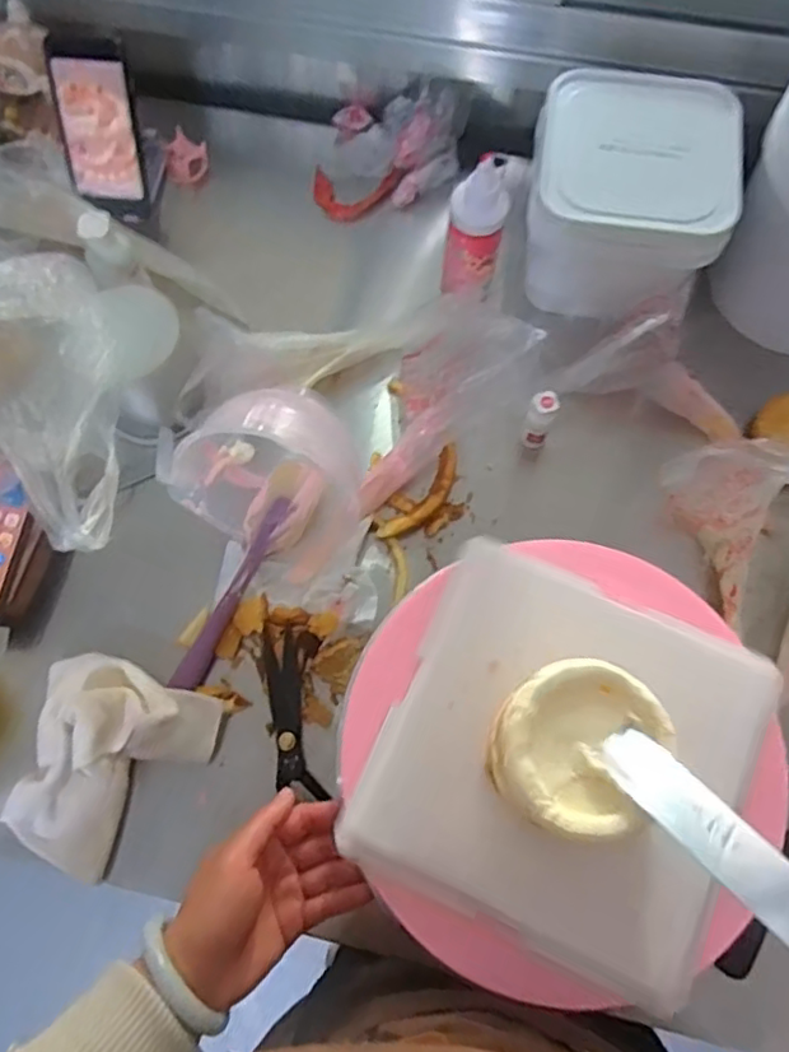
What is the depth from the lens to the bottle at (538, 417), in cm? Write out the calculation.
Opposite edges: (550, 390), (528, 449)
Physical size across the line of sight ≈ 5.8 cm
Apparent size = √((550 - 528)² + (449 - 390)²) = 63 px
Focal length ≈ 730 px
Depth = focal length × physical size / apparent size = 730 × 5.8 / 63 = 67.2 cm
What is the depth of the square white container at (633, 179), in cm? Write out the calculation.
Opposite edges: (616, 69), (616, 319)
Physical size across the line of sight ≈ 23.4 cm
Apparent size = 319 - 69 = 250 px
Depth = focal length × physical size / apparent size = 730 × 23.4 / 250 = 68.3 cm
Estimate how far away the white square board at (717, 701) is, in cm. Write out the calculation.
Opposite edges: (559, 541), (559, 1009)
Physical size across the line of sight ≈ 30.0 cm
Apparent size = 1009 - 541 = 468 px
Depth = focal length × physical size / apparent size = 730 × 30.0 / 468 = 46.8 cm
